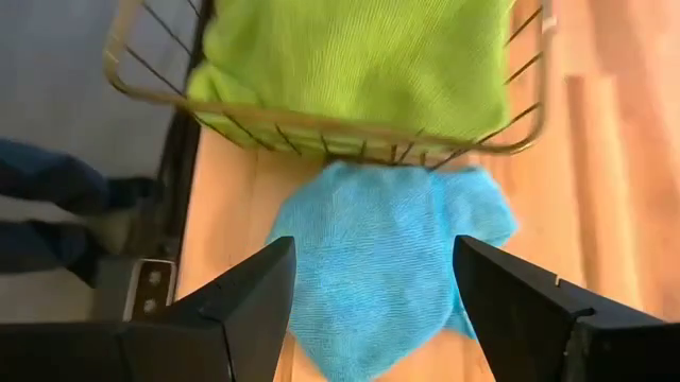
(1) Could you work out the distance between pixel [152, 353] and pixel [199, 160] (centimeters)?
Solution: 27.4 cm.
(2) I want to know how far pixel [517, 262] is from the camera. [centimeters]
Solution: 8.5 cm.
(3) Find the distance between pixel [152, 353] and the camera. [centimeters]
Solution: 4.0 cm.
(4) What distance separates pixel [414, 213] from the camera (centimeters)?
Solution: 23.9 cm.
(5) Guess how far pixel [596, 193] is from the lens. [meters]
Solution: 0.286 m.
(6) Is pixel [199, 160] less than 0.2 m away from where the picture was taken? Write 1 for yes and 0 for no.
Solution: 0
